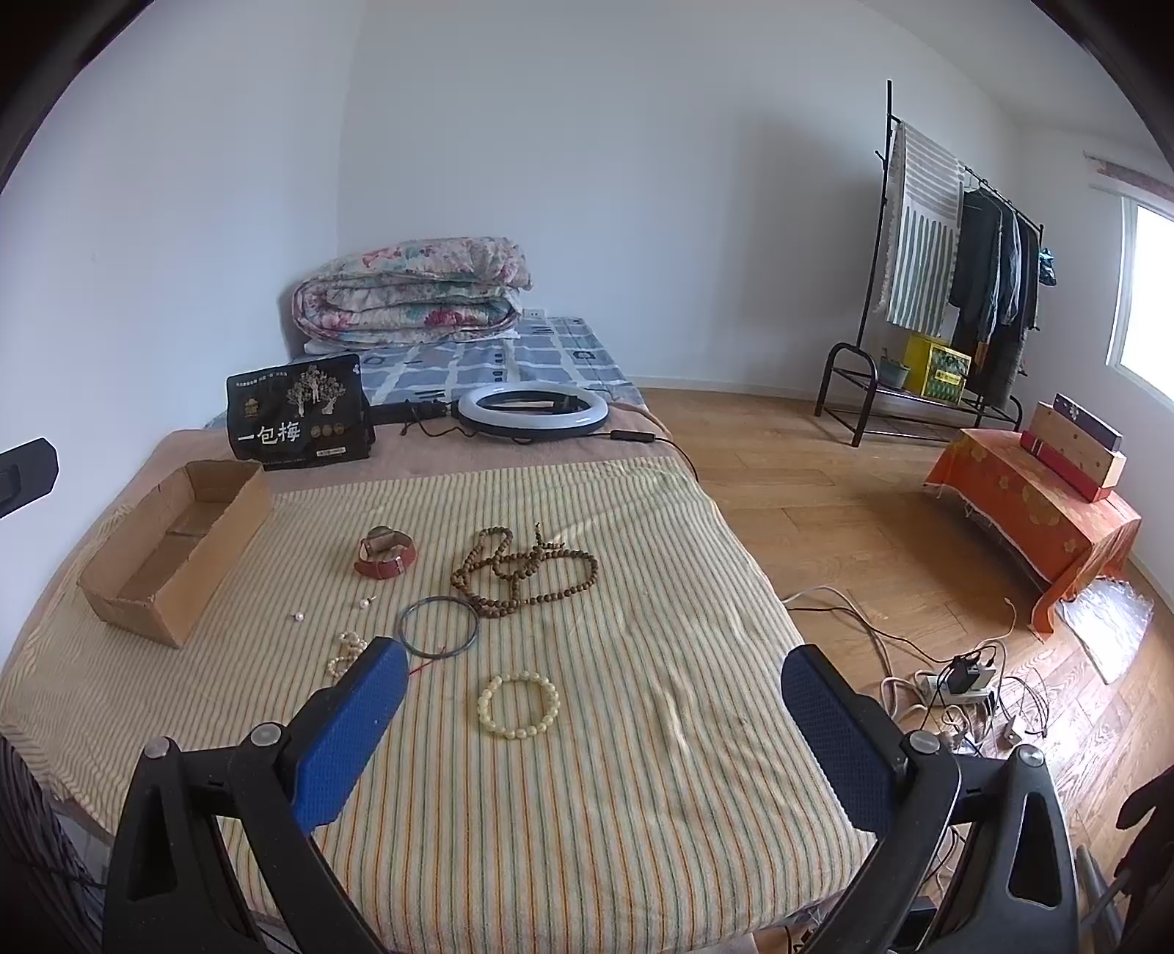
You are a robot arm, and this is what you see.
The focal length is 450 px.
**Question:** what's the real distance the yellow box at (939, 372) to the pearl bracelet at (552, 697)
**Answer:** approx. 222.5 centimetres

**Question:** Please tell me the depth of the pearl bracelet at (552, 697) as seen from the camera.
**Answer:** approx. 31.4 centimetres

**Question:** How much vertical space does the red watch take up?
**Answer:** approx. 2.3 centimetres

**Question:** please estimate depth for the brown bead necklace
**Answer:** approx. 43.6 centimetres

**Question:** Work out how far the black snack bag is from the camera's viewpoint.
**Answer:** approx. 56.3 centimetres

